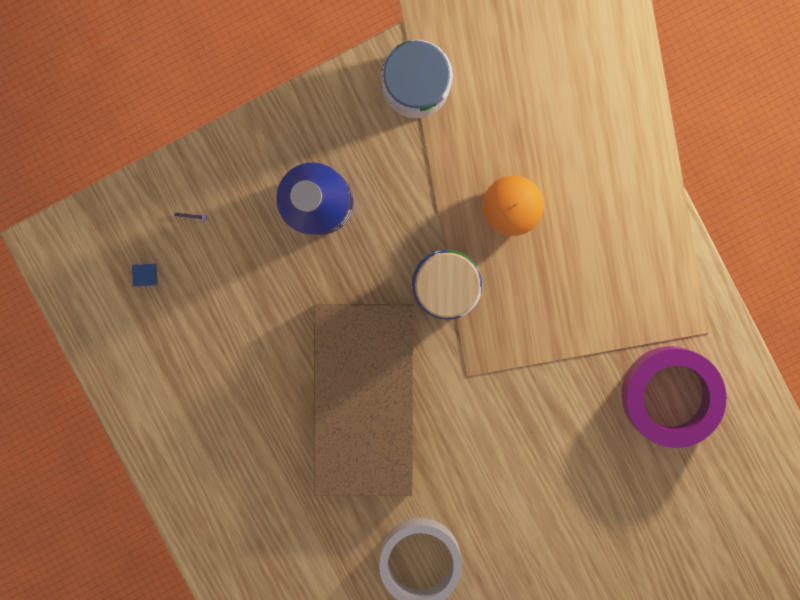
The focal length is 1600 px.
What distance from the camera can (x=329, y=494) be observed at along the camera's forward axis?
1.852m

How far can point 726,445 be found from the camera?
1.883 m

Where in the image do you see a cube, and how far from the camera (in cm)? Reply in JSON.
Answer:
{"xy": [144, 274], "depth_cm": 185.2}

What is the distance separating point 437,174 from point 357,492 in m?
0.380

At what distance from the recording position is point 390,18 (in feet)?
8.451

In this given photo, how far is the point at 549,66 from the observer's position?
1.863 m

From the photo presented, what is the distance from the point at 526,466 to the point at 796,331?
87.6cm

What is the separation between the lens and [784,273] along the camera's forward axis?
259.1cm

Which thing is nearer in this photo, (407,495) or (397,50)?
(397,50)

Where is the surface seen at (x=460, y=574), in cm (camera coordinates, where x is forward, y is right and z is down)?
(184.1, 6.9, 31.5)

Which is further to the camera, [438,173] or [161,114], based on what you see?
[161,114]

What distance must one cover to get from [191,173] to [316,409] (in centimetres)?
31.2

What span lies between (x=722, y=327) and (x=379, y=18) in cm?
94.4

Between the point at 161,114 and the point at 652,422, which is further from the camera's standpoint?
the point at 161,114

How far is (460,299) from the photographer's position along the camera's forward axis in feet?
5.819

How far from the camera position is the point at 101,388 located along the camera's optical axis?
1882mm

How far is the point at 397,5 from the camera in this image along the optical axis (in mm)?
2575

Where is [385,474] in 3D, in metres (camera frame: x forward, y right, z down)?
(1.851, -0.017, 0.201)
